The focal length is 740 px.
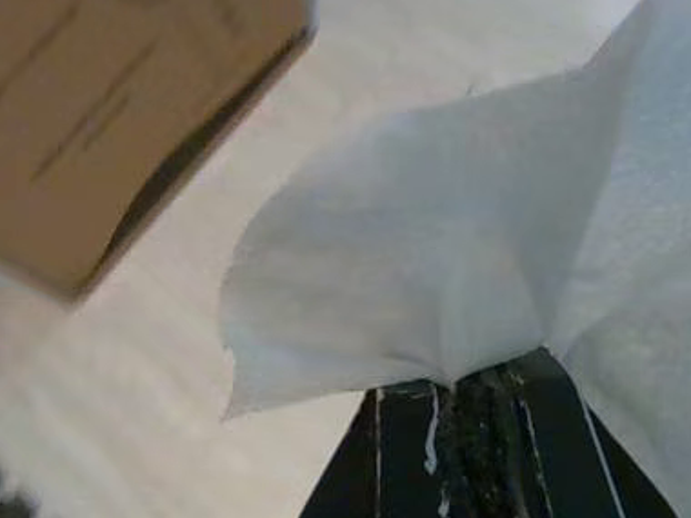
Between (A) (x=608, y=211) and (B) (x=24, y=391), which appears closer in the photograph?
(A) (x=608, y=211)

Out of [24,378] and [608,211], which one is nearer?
[608,211]

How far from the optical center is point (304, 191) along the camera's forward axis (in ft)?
0.313

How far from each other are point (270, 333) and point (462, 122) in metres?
0.036

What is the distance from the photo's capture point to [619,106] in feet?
0.285

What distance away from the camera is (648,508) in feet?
0.205

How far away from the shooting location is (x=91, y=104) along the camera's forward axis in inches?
27.70

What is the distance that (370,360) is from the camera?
3.39 inches

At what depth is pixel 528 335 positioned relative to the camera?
84 mm

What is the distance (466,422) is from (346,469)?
0.014 metres

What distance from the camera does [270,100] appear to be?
865 mm

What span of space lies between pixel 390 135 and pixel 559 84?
0.074 ft

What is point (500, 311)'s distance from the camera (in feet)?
0.274

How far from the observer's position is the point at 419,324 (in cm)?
8.4

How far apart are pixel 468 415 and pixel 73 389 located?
0.807 m

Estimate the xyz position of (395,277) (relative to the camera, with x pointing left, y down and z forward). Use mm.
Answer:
(-6, 2, 86)

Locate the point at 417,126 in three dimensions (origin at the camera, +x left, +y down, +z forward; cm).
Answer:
(-0.9, -1.6, 8.9)

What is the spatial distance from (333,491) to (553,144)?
1.84 inches

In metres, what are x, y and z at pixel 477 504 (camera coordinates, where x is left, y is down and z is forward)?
(-0.013, 0.024, 0.070)
